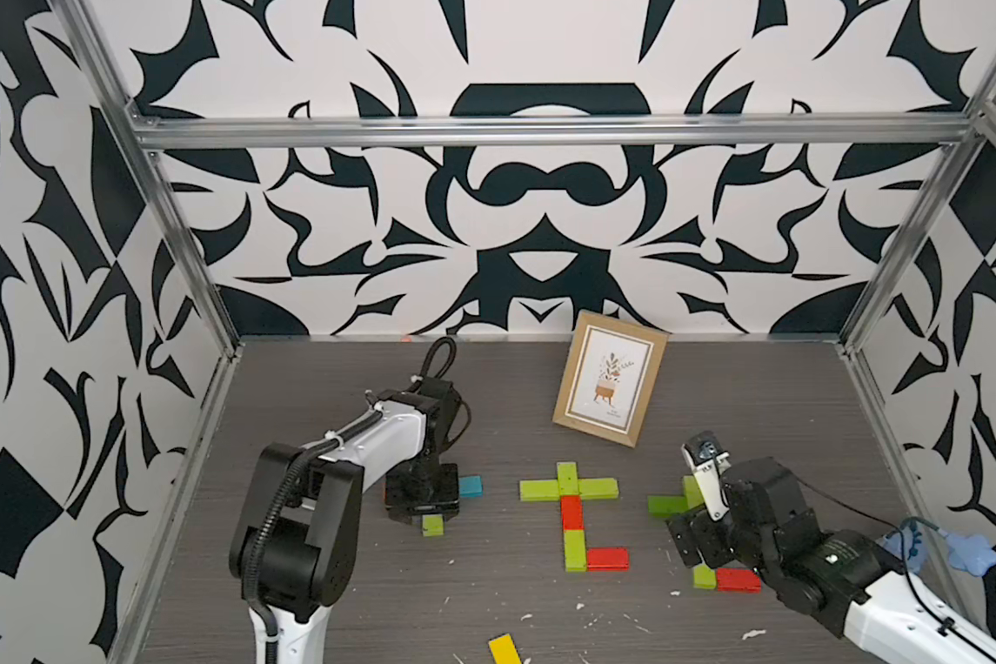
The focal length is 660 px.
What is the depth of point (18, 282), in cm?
75.0
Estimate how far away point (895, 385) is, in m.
1.159
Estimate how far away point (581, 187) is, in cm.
103.5
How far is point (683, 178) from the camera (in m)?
1.027
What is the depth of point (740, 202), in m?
1.061
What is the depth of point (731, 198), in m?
1.059
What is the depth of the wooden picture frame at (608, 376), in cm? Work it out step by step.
Opposite edges: (590, 434), (625, 319)
Real size ~ 19.5 cm
Apparent size = sqrt((625 - 590)**2 + (434 - 319)**2) = 120 px
Distance from the camera = focal length * real size / apparent size = 660 * 19.5 / 120 = 107.2 cm
